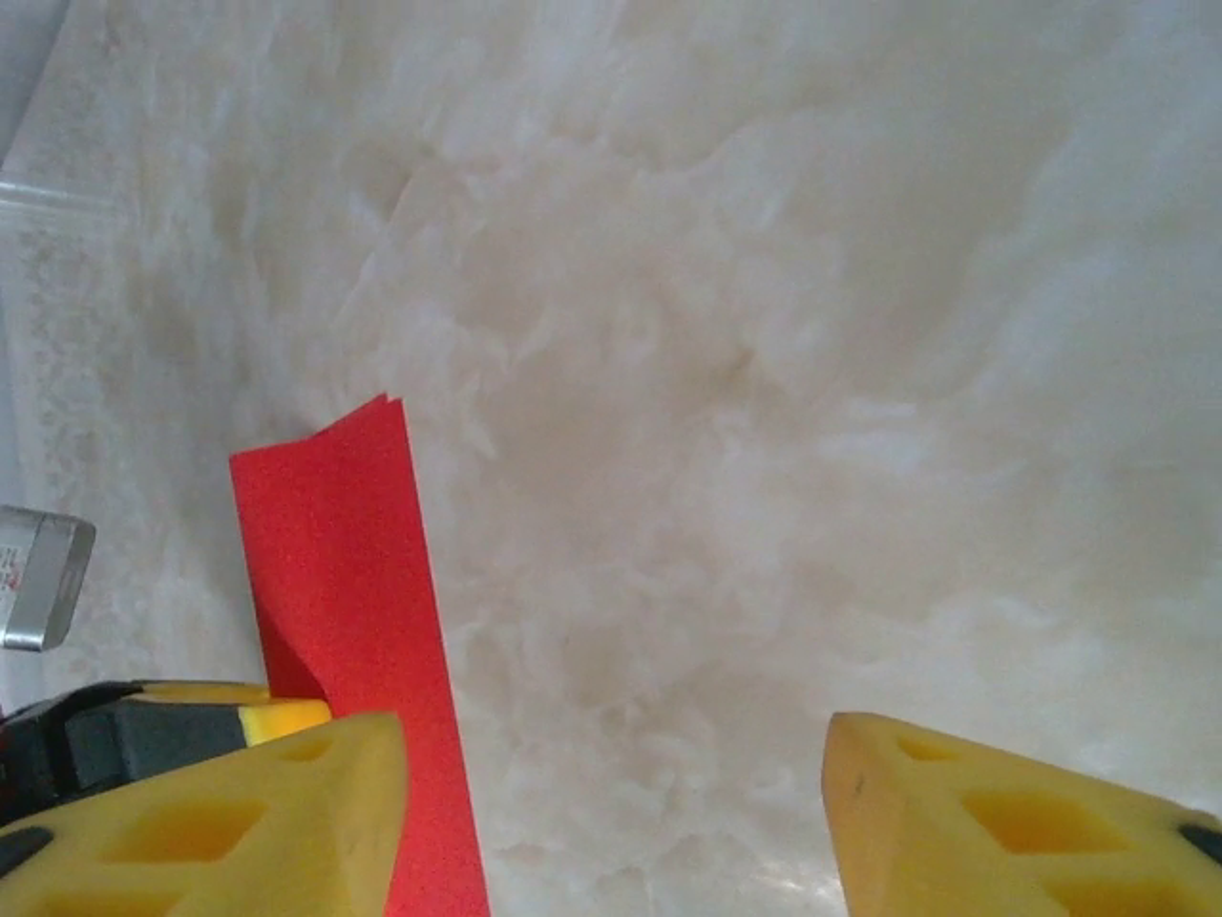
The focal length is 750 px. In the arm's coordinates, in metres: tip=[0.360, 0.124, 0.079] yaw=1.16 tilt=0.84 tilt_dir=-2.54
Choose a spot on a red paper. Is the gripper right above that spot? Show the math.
Red paper: at (329, 507)
Going straight down, the gripper lands at: (861, 639)
Offset right in the picture: about -0.201 m
Offset up in the picture: about 0.013 m
Picture right, in the arm's axes = (cos(yaw), sin(yaw)) = (cos(1.16), sin(1.16)) = (0.399, 0.917)
Picture up, in the arm's axes = (-sin(yaw), cos(yaw)) = (-0.917, 0.399)
Move = offset right * picture right + offset up * picture up = -0.201 * (0.399, 0.917) + 0.013 * (-0.917, 0.399) = (-0.092, -0.179) m
Target = tip + move = (0.360, 0.124) + (-0.092, -0.179) = (0.268, -0.055) m
Distance to move = sqrt((-0.092)^2 + (-0.179)^2) = 0.201 m
Lined up (within 0.02 m)? 0.201 >= 0.02, so no
